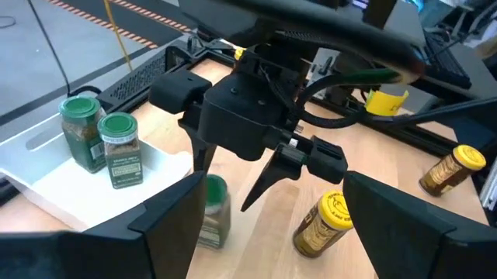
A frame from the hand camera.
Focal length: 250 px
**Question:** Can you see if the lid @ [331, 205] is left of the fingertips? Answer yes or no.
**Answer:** no

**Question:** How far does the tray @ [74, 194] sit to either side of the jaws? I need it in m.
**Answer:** left by 0.252 metres

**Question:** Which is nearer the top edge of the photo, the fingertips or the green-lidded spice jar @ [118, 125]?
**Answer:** the green-lidded spice jar @ [118, 125]

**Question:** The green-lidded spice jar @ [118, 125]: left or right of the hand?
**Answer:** left

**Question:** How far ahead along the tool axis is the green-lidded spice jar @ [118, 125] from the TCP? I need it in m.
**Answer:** ~0.196 metres

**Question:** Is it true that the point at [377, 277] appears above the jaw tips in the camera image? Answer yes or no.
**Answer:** no

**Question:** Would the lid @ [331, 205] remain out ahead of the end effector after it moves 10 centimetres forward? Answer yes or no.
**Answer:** yes

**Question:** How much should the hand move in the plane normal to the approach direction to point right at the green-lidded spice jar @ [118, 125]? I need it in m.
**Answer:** left by 0.171 metres and down by 0.029 metres

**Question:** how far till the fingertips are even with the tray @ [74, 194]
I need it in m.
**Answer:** ~0.199 metres

